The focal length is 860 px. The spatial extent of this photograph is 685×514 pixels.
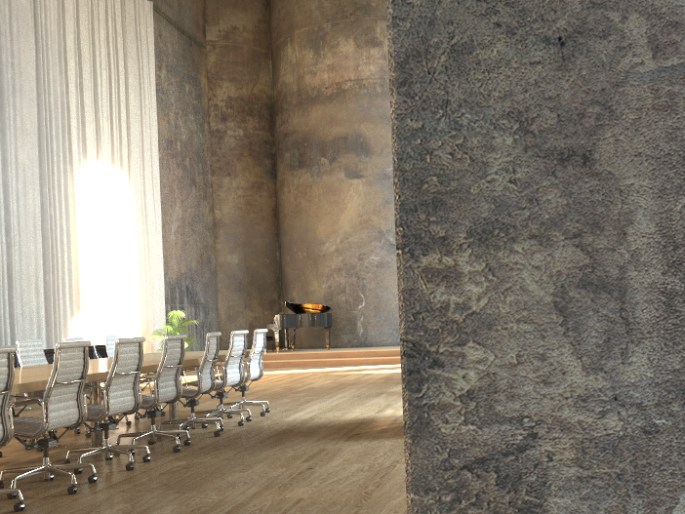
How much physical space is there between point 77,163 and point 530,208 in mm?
16114

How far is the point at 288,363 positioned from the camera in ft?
67.2

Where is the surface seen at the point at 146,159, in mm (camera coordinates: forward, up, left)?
(19474, 2203, 4438)

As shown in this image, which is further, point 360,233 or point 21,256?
point 360,233

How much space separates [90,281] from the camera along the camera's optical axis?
16.4 meters

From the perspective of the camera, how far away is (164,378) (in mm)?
7458

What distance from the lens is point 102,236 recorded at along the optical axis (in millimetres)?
17096

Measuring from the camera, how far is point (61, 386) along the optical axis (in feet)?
18.8

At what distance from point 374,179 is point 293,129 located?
2851 mm

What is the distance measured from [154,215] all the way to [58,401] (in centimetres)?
1432

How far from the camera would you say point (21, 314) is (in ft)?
46.2

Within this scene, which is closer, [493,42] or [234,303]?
[493,42]

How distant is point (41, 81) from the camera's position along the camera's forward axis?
599 inches

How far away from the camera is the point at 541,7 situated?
1.27 meters

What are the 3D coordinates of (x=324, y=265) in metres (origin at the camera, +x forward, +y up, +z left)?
(23.13, -0.25, 0.49)

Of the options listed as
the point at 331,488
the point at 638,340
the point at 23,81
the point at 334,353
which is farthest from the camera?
the point at 334,353

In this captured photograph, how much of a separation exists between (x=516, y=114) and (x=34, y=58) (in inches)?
603

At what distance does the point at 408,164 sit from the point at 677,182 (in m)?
0.37

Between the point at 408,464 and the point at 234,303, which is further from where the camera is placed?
the point at 234,303

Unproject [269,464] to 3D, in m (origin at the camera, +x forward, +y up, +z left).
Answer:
(6.46, -1.60, 0.56)

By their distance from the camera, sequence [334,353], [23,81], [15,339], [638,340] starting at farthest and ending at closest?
[334,353], [23,81], [15,339], [638,340]

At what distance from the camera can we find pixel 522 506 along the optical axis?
1226 millimetres

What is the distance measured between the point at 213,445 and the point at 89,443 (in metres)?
1.35
